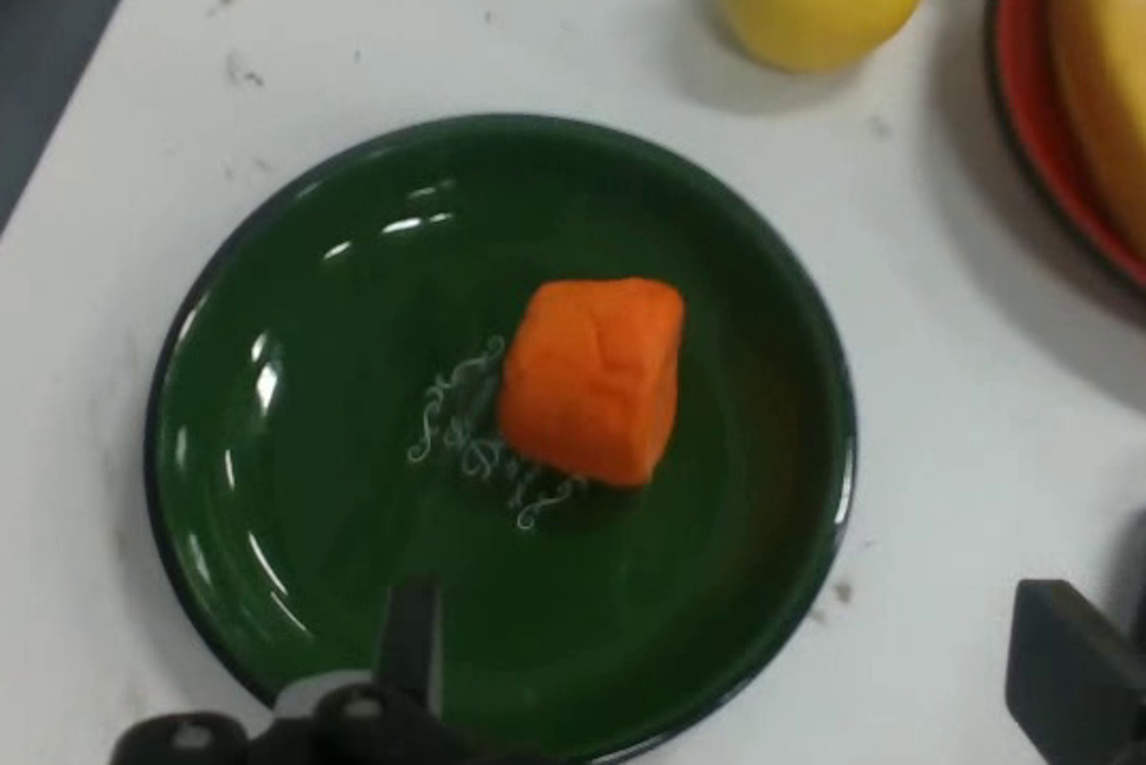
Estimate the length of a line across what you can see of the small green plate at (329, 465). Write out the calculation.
Physical span ≈ 22.0 cm
Edge pixels: (160, 361), (848, 492)
Span in pixels = √((848 - 160)² + (492 - 361)²) = 700 px
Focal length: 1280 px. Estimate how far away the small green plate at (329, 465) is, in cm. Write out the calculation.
Depth = focal length × physical span / span in pixels = 1280 × 22.0 / 700 = 40.2 cm
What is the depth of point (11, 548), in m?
0.430
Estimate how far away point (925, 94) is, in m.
0.484
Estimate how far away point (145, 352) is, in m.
0.457
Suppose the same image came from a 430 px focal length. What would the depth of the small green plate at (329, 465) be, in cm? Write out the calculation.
Depth = focal length × physical span / span in pixels = 430 × 22.0 / 700 = 13.5 cm
